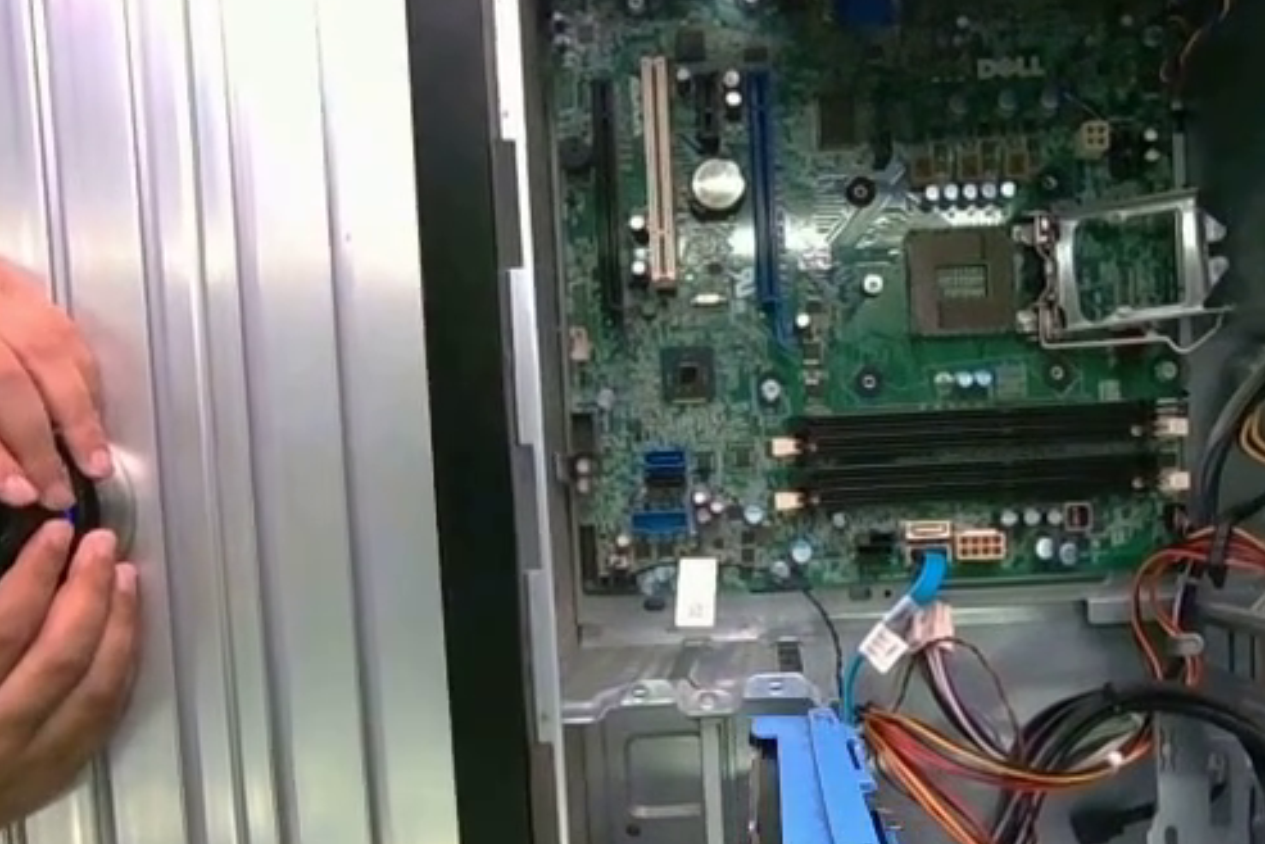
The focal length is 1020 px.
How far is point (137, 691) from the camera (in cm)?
43.3
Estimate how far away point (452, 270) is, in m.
0.249
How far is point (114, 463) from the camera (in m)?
0.422
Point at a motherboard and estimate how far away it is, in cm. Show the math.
Location: (873, 257)
Endpoints: (562, 286), (1187, 265)
Span in the image = sqrt((1187 - 562)^2 + (286 - 265)^2) = 625 px
True span ≈ 24.7 cm
Distance = focal length * true span / span in the image = 1020 * 24.7 / 625 = 40.3 cm
